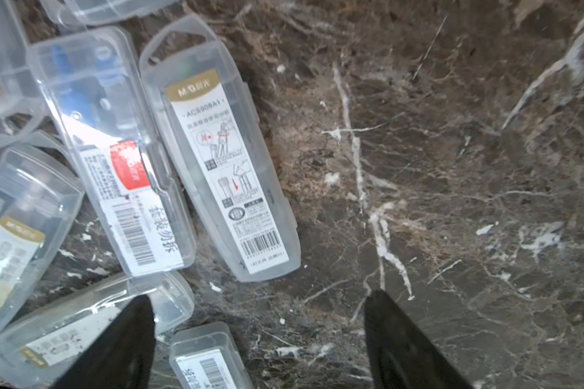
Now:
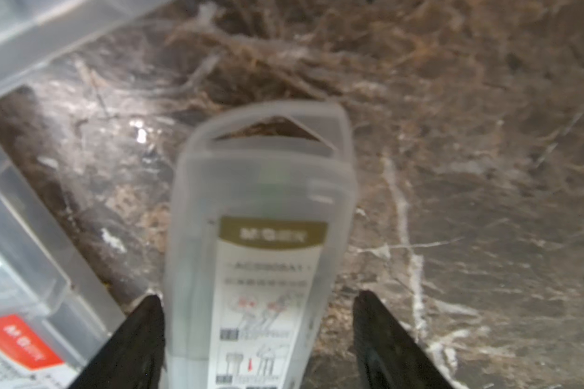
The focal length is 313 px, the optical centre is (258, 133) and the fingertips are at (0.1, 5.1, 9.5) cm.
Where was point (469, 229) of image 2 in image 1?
[384, 119]
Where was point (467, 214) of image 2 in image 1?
[381, 108]
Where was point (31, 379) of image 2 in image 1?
[126, 198]
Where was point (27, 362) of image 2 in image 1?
[127, 182]
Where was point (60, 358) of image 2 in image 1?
[147, 181]
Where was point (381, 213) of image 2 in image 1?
[334, 105]
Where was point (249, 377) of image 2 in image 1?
[240, 195]
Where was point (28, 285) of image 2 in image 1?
[143, 121]
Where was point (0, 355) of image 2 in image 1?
[113, 175]
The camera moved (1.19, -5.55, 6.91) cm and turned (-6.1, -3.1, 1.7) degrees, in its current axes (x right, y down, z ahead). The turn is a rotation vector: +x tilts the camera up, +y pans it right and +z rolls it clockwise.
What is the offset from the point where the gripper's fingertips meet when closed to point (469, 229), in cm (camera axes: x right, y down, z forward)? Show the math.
Match in image 1: (384, 119)
Lens distortion: small
Without the rotation = (384, 119) rotated by (6.1, 3.1, -1.7) degrees = (405, 80)
Shift in y = 80 - 229 = -149 px
Pixels from centre = 80 - 133 = -53 px
Depth = (focal length * move down - pixels from centre * move ahead) / shift = (313 * (-5.55) - (-53) * 6.91) / (-149) = (-1737.15 - (-366.23)) / (-149) = -1370.92 / (-149) = 9.2 cm
Right of the camera: about 6.2 cm
Down from the camera: about 2.6 cm
Offset = (right, down, depth) - fingertips = (6.2, 2.6, 9.2) - (0.1, 5.1, 9.5) = (6.1, -2.5, -0.3) cm
Between the fingers? no
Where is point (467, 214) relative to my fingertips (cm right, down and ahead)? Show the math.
Match in image 1: (381, 108)
Lens distortion: small
Without the rotation = (381, 108) rotated by (6.1, 3.1, -1.7) degrees = (402, 69)
Shift in y = 69 - 214 = -145 px
Pixels from centre = 69 - 133 = -64 px
Depth = (focal length * move down - pixels from centre * move ahead) / shift = (313 * (-5.55) - (-64) * 6.91) / (-145) = (-1737.15 - (-442.24)) / (-145) = -1294.91 / (-145) = 8.9 cm
Right of the camera = (x - centre x) * depth / focal length = (467 - 258) * 8.9 / 313 = 5.9 cm
Down from the camera = (y - centre y) * depth / focal length = (214 - 133) * 8.9 / 313 = 2.3 cm
Offset = (right, down, depth) - fingertips = (5.9, 2.3, 8.9) - (0.1, 5.1, 9.5) = (5.8, -2.8, -0.6) cm
Between the fingers? no
